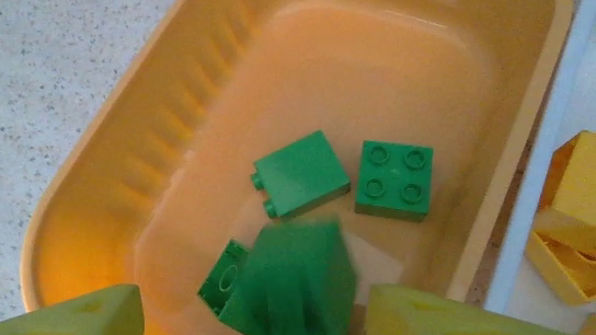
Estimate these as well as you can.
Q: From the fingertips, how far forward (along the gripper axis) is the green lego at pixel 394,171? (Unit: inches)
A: 4.1 in
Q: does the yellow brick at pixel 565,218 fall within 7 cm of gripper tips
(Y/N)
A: N
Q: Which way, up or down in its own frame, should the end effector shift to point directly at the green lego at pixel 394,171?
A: down
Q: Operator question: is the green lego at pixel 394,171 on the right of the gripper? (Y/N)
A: Y
